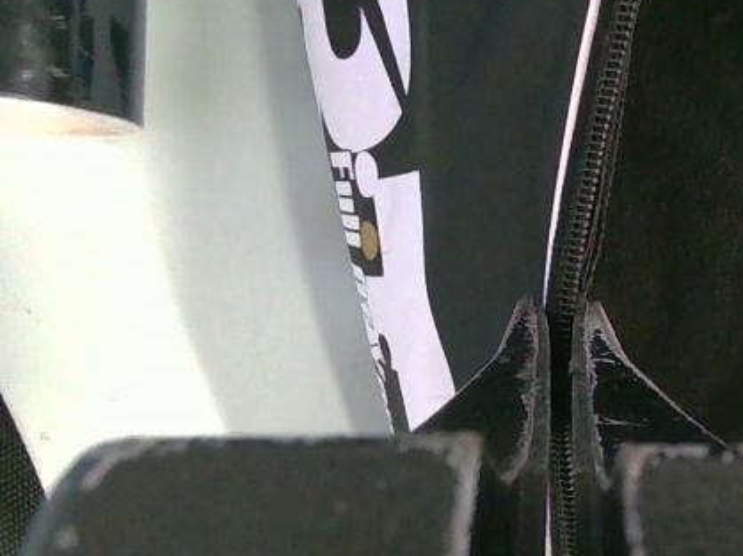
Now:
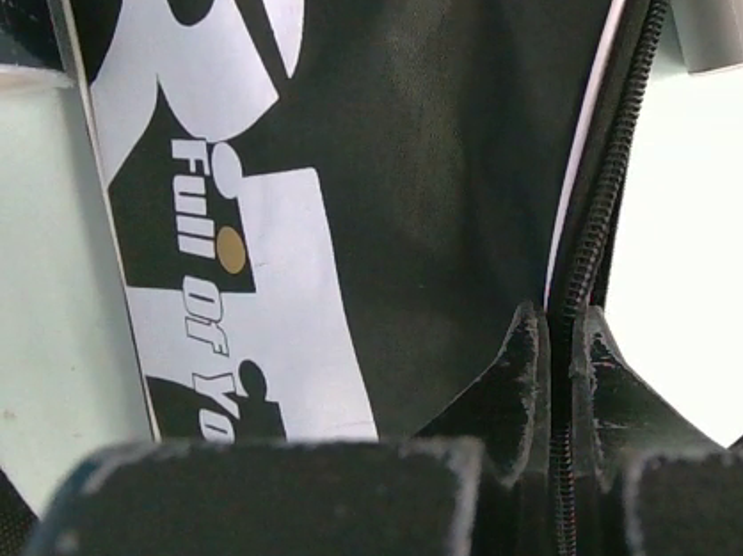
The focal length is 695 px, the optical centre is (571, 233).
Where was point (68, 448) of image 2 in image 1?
hidden
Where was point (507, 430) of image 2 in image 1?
on the gripper
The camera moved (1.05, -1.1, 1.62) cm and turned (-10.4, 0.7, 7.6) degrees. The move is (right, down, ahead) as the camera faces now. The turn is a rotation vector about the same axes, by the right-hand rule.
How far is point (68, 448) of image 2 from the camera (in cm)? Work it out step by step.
Match in image 1: hidden, so can't triangulate
Estimated depth ≈ 22.7 cm
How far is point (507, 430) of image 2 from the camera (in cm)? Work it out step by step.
Match in image 1: it moves with the camera, so can't triangulate
Estimated depth ≈ 8.1 cm
